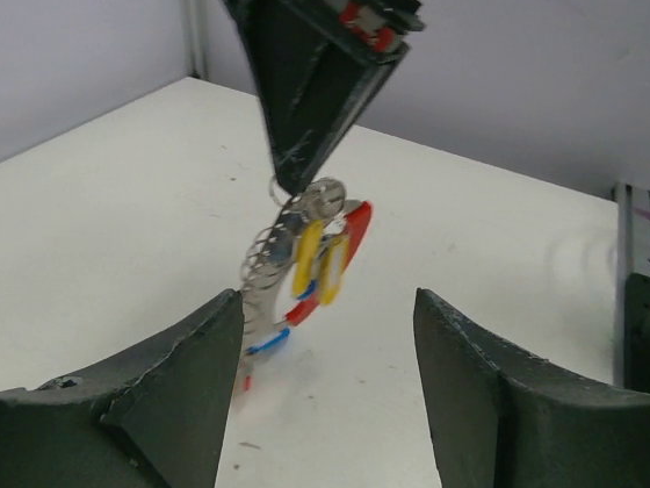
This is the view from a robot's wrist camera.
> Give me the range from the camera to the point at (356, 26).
6.3 inches
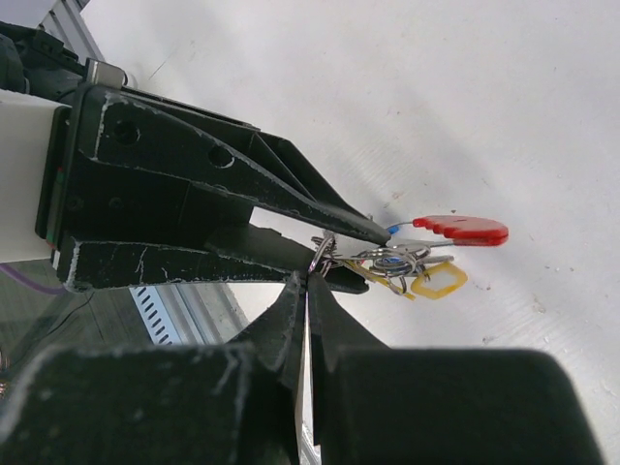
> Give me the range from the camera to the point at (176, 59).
19.4 inches
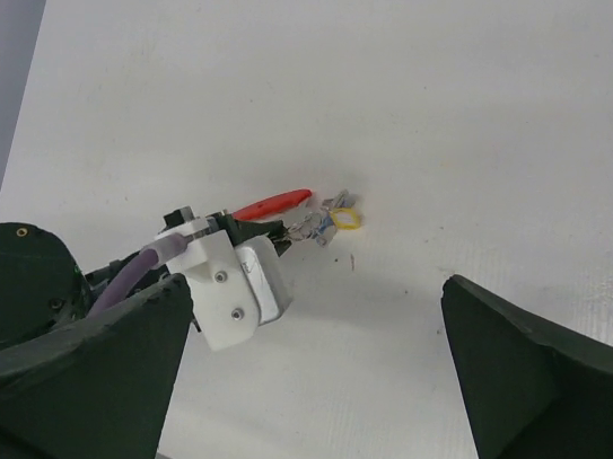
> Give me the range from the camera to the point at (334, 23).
18.1 inches
